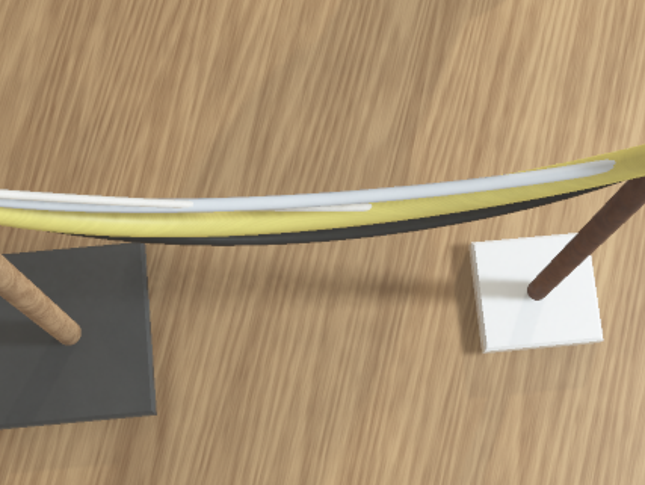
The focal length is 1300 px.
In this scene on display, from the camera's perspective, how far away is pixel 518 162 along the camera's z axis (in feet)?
2.915

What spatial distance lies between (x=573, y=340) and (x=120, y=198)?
41.1 cm

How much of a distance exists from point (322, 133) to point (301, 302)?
118 mm

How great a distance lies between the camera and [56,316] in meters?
0.760

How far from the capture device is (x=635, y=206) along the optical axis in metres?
0.603

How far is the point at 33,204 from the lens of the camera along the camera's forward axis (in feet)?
1.691

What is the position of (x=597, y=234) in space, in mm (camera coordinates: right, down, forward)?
(140, -4, 666)

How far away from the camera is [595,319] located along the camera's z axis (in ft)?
2.793

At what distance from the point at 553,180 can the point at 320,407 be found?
33.9cm

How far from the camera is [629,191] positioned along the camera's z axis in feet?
1.943

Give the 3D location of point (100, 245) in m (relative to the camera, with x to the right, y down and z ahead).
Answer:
(-0.147, 0.002, 0.858)

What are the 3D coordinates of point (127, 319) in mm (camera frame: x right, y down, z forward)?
(-127, 50, 846)

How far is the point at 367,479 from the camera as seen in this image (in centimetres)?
84.1

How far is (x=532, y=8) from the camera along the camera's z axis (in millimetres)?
913

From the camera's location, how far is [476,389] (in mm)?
855
